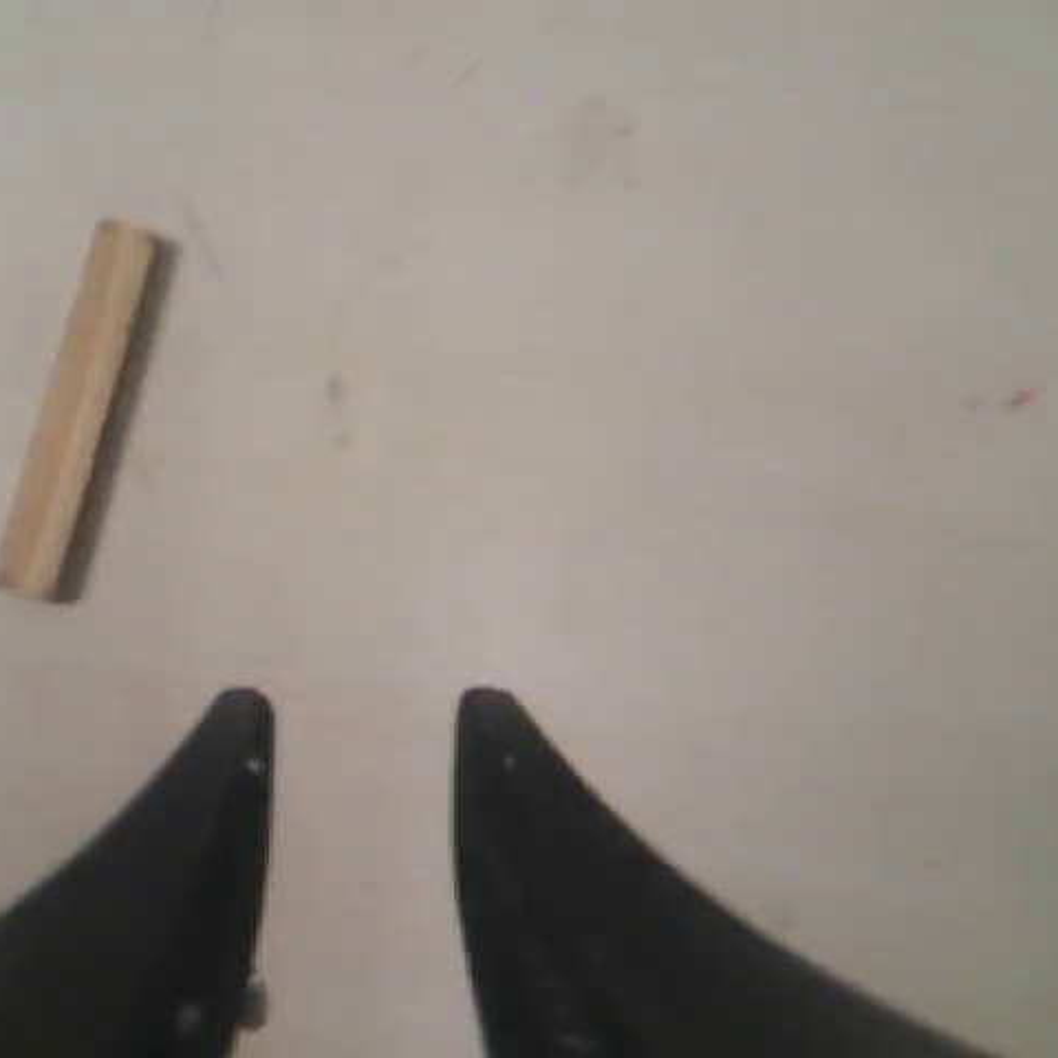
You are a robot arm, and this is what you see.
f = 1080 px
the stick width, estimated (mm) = 17
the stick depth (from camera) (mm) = 293
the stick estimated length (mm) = 105
